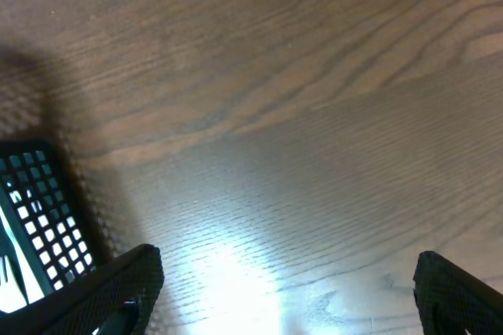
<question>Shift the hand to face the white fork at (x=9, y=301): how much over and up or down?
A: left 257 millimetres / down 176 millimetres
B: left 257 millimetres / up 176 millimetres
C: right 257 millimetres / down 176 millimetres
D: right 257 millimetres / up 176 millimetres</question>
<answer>A</answer>
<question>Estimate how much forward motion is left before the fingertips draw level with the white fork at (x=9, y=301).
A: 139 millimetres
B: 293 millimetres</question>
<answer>A</answer>
